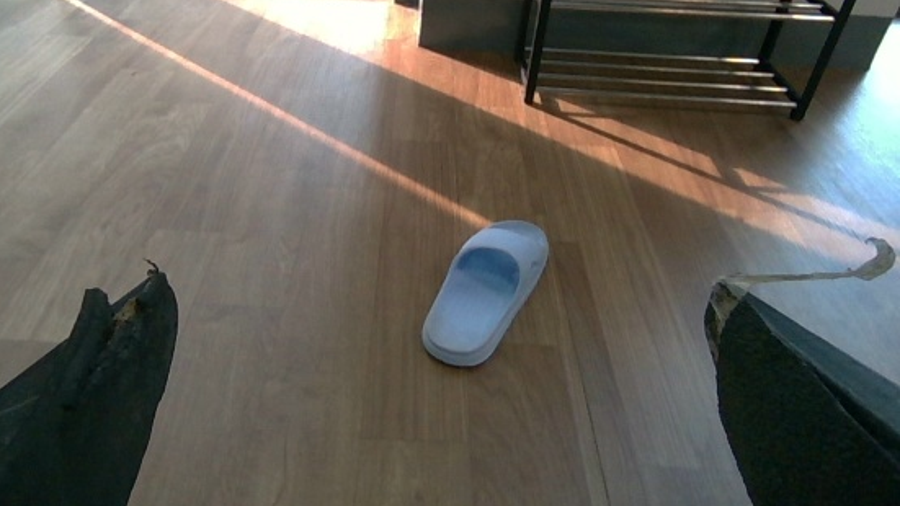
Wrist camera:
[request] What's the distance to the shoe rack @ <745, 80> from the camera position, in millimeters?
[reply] 1249mm
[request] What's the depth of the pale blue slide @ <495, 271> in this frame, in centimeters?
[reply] 74.9cm
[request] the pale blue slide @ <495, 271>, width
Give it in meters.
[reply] 0.089m
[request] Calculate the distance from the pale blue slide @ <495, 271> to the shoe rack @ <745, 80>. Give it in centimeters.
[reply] 81.2cm
